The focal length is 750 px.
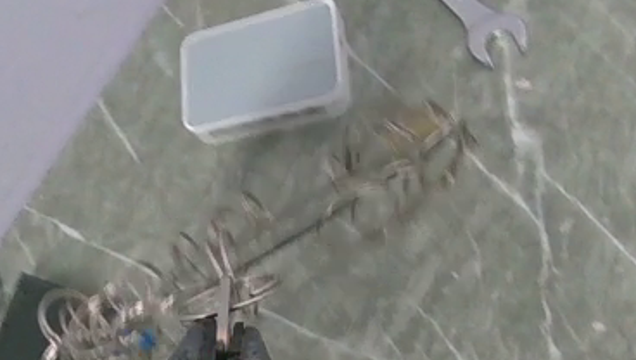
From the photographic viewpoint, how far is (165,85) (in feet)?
1.68

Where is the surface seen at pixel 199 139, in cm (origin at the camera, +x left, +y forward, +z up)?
(7.8, 48.9, 2.6)

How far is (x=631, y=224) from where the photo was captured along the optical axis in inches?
15.30

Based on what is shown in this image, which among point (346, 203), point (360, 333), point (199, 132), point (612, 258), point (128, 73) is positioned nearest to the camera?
point (612, 258)

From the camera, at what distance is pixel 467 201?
0.42 meters

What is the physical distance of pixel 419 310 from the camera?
0.41 meters

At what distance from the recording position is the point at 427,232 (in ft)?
1.38

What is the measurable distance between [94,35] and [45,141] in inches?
3.17

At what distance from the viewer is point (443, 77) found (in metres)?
0.45

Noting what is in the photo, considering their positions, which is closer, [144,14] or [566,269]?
[566,269]

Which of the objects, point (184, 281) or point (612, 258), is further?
point (184, 281)

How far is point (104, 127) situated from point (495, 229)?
27.4cm

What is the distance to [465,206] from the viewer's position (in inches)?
16.46

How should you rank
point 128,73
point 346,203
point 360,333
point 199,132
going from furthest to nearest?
point 128,73 → point 199,132 → point 346,203 → point 360,333

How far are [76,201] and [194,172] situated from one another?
0.297 feet

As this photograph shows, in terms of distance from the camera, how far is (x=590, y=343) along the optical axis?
1.227 ft

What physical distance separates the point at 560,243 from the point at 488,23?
5.33 inches

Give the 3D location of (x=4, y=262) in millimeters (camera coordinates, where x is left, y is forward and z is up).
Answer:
(220, 505, -57)

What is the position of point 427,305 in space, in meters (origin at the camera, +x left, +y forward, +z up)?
(-0.059, 0.406, -0.068)

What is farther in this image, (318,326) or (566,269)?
(318,326)

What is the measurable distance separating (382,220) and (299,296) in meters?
0.07

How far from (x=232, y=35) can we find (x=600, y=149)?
9.01 inches

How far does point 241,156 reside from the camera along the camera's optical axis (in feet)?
1.56
